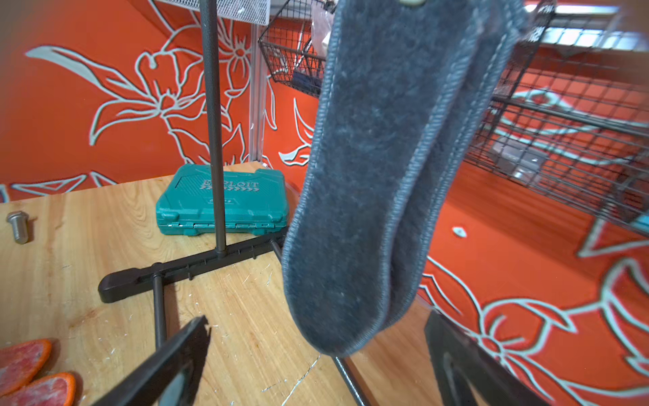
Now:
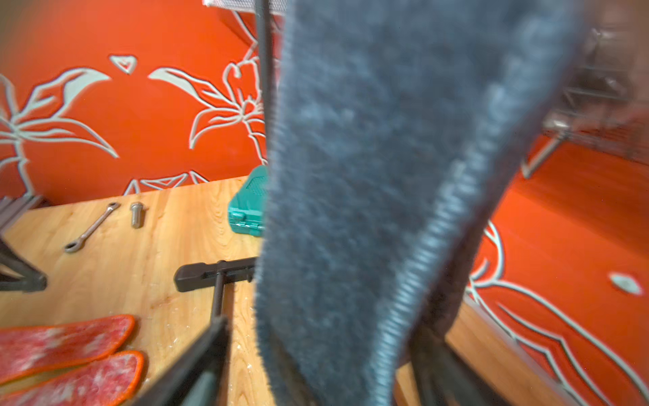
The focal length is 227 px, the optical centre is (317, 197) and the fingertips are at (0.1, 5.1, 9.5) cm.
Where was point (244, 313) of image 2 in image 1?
[190, 308]
